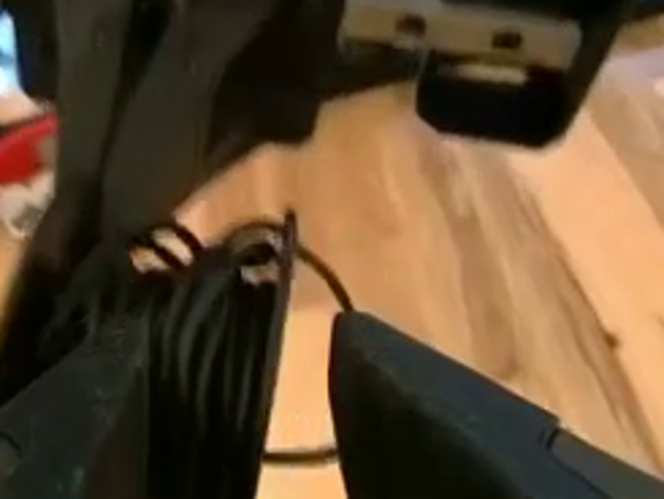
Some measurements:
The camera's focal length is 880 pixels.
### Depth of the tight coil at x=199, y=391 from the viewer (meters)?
0.115 meters

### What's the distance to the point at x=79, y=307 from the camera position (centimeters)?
13.2 centimeters

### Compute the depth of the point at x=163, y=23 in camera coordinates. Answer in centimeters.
18.9 centimeters

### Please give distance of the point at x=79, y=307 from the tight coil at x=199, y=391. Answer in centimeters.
2.9 centimeters

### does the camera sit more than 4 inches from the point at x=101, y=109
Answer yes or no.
yes

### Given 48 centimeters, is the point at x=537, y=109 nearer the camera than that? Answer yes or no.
yes

